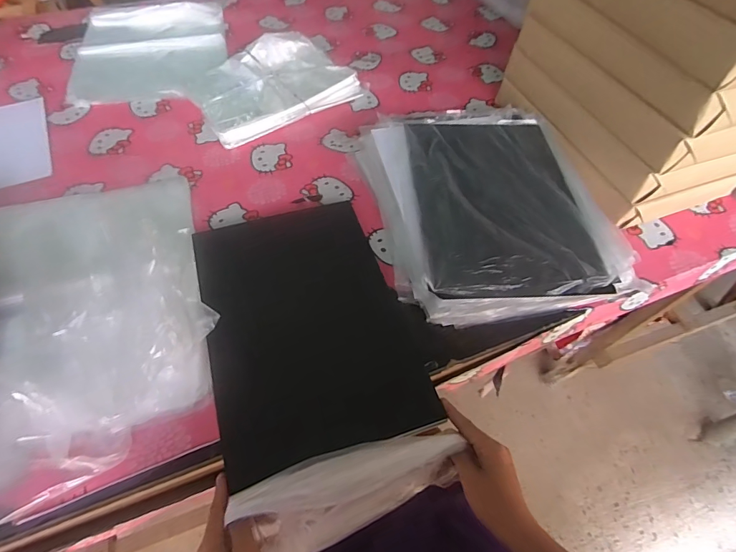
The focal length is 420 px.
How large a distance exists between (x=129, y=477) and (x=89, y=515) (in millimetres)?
62

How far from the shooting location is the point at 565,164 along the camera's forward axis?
713 mm

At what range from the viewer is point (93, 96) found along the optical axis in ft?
2.923

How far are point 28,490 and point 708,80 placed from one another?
0.901 metres

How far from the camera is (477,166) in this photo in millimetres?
709

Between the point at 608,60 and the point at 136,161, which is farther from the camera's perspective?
the point at 136,161

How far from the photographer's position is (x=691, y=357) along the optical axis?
1.633 metres

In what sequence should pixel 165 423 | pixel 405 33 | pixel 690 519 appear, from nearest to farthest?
pixel 165 423
pixel 405 33
pixel 690 519

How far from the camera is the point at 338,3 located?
122.0cm

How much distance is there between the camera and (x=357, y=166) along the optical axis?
0.777 meters

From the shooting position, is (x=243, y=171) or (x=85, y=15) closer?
(x=243, y=171)

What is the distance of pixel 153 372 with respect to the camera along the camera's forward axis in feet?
1.567

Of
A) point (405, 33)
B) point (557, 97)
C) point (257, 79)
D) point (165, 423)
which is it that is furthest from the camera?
point (405, 33)

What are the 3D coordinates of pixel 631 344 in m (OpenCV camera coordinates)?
(0.873, 0.226, 1.396)

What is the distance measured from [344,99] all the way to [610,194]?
21.48 inches

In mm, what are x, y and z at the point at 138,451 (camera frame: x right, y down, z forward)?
(-261, 200, 480)

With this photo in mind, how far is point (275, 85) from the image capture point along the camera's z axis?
34.63 inches

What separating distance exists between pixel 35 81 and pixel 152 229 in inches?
24.69

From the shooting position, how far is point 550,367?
152.9 centimetres

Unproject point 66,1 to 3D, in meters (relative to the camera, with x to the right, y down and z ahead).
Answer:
(-1.466, -1.338, 2.051)

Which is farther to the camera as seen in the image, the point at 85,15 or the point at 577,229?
the point at 85,15

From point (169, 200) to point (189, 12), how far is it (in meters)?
0.711

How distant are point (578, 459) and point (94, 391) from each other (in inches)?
55.64
